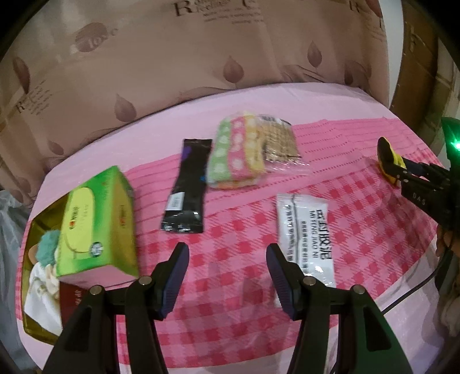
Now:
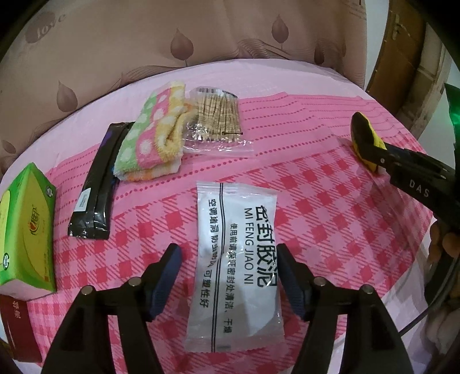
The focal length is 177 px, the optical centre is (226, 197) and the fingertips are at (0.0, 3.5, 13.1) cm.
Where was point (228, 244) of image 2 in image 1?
[301, 233]
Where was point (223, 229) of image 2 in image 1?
[297, 224]
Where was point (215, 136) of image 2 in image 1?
[281, 158]
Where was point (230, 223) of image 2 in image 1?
[301, 220]
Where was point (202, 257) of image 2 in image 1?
[283, 244]
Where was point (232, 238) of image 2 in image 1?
[303, 229]
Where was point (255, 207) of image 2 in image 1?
[316, 210]
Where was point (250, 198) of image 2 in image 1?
[312, 204]
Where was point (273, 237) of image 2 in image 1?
[328, 229]
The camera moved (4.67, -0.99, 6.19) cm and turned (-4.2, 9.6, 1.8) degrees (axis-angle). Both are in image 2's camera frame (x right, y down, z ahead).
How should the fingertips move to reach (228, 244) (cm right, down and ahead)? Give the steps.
Same point in image 1: (301, 233)
Lens distortion: too large to triangulate
Depth by eye ≈ 11.0 cm
Right of the camera = (x - centre x) * depth / focal length = (228 - 226) * 11.0 / 177 = 0.1 cm
Down from the camera = (y - centre y) * depth / focal length = (244 - 197) * 11.0 / 177 = 2.9 cm
Offset = (right, down, depth) - fingertips = (0.1, 2.9, 11.0) - (0.0, 3.5, 13.1) = (0.1, -0.6, -2.1) cm
Between the fingers? maybe
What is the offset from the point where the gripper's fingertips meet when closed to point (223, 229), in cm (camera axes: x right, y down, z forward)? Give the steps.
Same point in image 1: (297, 224)
Lens distortion: too large to triangulate
Depth by eye ≈ 11.6 cm
Right of the camera = (x - centre x) * depth / focal length = (223 - 226) * 11.6 / 177 = -0.2 cm
Down from the camera = (y - centre y) * depth / focal length = (229 - 197) * 11.6 / 177 = 2.1 cm
Offset = (right, down, depth) - fingertips = (-0.2, 2.1, 11.6) - (0.0, 3.5, 13.1) = (-0.2, -1.4, -1.5) cm
Between the fingers? maybe
